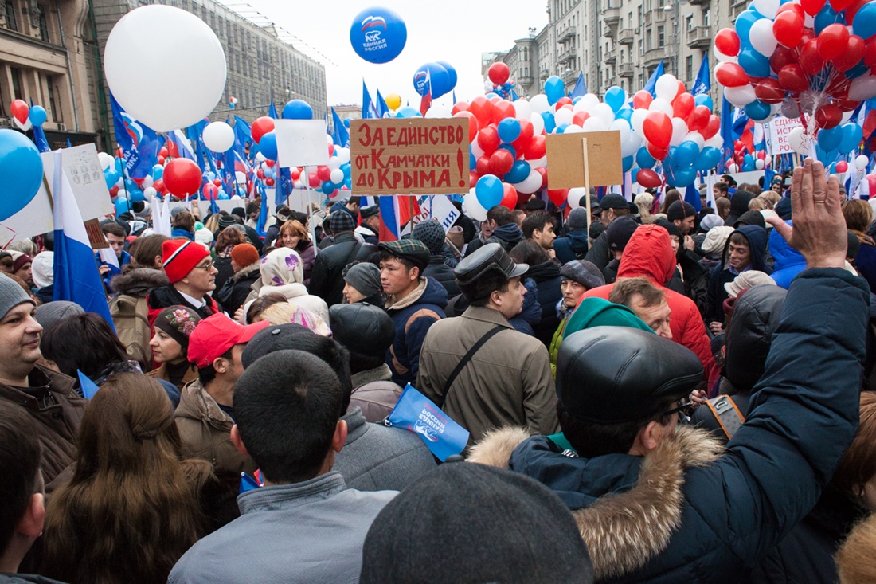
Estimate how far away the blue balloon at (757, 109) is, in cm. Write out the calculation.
Opposite edges: (744, 108), (771, 108)
Actual size: about 33.5 cm
Size in the image = 771 - 744 = 27 px
Focal length: about 650 px
Depth = focal length * actual size / size in the image = 650 * 33.5 / 27 = 806.5 cm
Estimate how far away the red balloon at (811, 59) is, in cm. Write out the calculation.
Opposite edges: (812, 38), (812, 75)
Actual size: about 39.4 cm
Size in the image = 75 - 38 = 37 px
Depth = focal length * actual size / size in the image = 650 * 39.4 / 37 = 692.2 cm
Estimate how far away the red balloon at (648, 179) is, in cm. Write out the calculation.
Opposite edges: (636, 178), (661, 178)
Actual size: about 35.9 cm
Size in the image = 661 - 636 = 25 px
Depth = focal length * actual size / size in the image = 650 * 35.9 / 25 = 933.4 cm
